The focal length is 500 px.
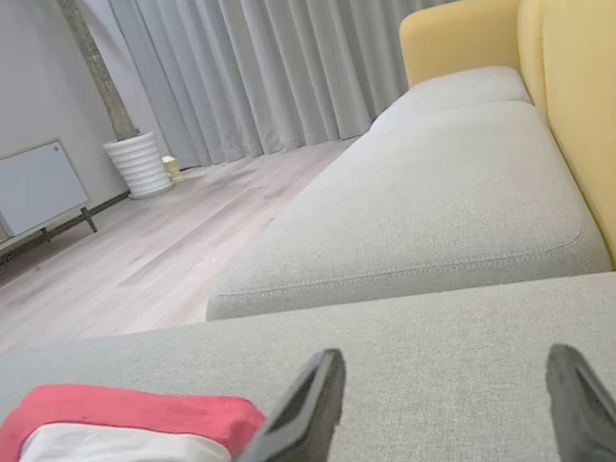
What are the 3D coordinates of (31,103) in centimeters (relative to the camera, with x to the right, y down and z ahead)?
(-148.7, -67.5, 336.0)

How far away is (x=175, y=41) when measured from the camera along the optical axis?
417.8 centimetres

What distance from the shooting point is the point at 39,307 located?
210.7cm

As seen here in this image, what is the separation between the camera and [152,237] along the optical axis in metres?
2.643

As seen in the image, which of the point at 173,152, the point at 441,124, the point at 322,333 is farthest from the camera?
the point at 173,152

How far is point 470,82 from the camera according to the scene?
213.0 centimetres

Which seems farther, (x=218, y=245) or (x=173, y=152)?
(x=173, y=152)

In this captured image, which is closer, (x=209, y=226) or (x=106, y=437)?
(x=106, y=437)

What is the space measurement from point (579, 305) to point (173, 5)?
4.196 m

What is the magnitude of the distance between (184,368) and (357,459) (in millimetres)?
224

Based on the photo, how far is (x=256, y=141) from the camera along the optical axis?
4256mm

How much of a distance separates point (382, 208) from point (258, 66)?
3.487 meters

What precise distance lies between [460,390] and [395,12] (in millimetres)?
3691

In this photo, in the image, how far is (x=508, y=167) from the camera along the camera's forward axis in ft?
2.676

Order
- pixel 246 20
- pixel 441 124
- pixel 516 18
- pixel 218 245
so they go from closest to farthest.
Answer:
pixel 441 124 → pixel 218 245 → pixel 516 18 → pixel 246 20

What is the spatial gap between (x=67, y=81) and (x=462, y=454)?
12.522 ft

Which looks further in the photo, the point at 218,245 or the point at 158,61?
the point at 158,61

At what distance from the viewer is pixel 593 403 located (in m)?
0.076

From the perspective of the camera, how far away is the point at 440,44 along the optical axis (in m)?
2.727

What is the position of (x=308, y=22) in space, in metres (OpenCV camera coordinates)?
(0.032, -1.399, 3.811)

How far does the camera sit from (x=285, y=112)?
4.092 metres

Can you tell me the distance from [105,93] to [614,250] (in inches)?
139.42

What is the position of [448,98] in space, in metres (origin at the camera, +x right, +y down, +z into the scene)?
(0.504, -0.481, 1.854)
